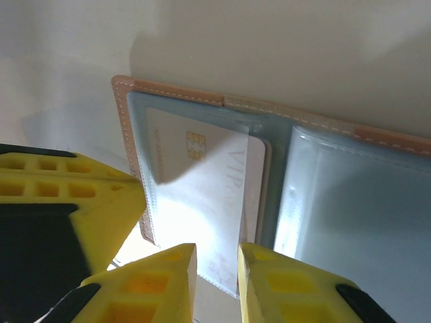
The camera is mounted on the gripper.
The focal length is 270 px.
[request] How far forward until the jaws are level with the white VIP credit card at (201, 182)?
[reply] 2.7 cm forward.
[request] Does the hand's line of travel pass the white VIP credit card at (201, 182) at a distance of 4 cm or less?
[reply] Yes
